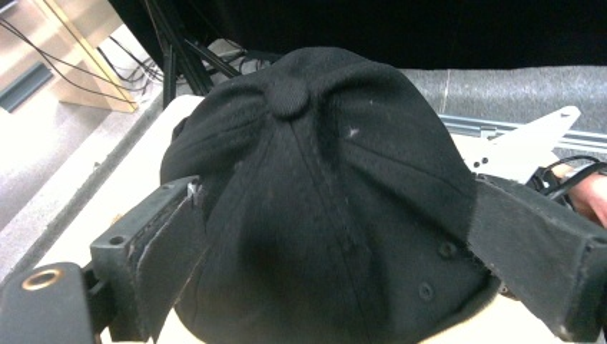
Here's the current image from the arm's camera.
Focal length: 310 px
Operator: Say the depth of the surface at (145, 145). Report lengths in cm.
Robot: Depth: 51.1 cm.
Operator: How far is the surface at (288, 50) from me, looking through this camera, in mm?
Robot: That's 1455 mm.
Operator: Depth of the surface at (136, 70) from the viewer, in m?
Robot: Looks like 1.711 m.
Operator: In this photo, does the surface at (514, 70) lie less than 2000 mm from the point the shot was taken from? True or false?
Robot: True
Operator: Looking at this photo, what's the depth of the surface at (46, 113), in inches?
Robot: Its depth is about 66.4 in.
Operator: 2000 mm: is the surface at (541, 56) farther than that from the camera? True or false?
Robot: False
